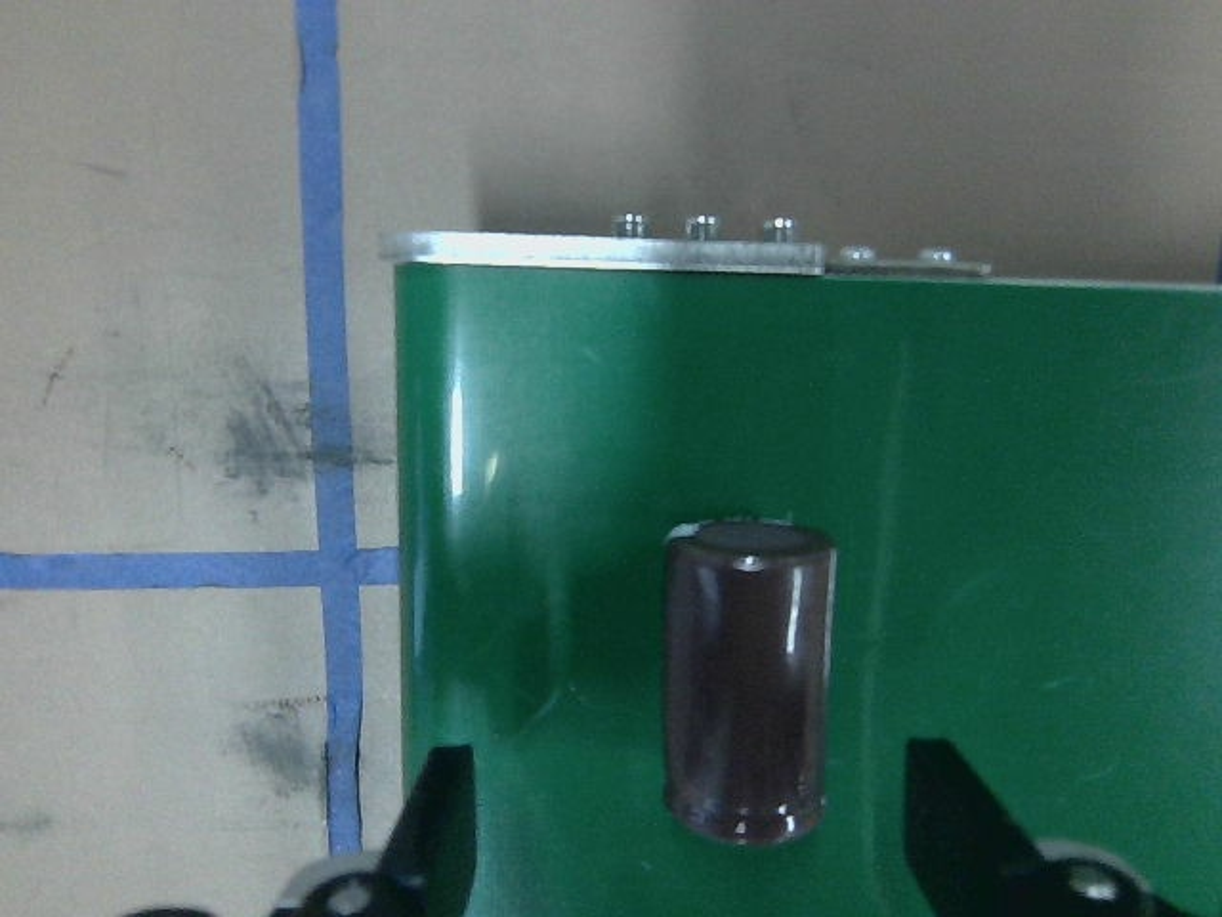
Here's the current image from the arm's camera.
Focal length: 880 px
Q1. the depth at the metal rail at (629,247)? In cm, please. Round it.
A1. roughly 16 cm

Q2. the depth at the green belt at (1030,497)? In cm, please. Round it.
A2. roughly 18 cm

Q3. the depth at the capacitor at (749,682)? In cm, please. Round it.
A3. roughly 16 cm

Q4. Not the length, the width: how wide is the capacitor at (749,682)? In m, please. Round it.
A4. roughly 0.03 m

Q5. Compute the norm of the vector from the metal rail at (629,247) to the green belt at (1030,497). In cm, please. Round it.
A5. roughly 9 cm

